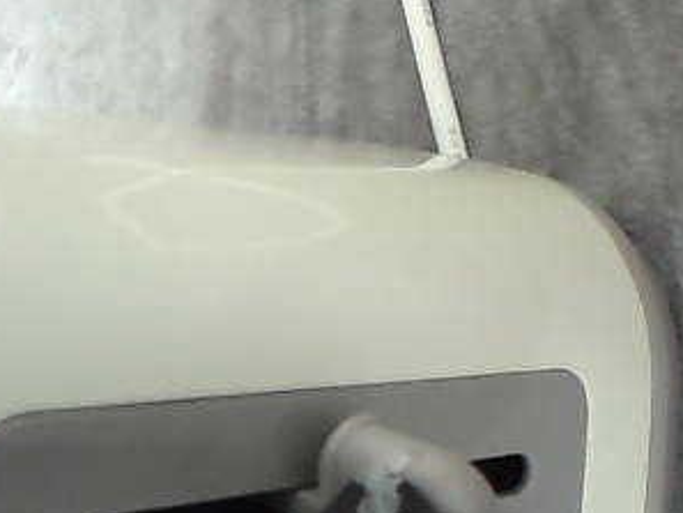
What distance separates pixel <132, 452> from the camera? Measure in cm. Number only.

13.2

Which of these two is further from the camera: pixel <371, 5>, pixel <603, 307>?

pixel <371, 5>

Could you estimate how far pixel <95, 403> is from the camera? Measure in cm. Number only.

13.1

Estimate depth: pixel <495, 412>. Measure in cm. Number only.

17.3

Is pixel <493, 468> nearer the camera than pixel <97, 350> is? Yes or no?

no

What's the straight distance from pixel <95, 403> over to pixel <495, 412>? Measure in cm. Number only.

7.1

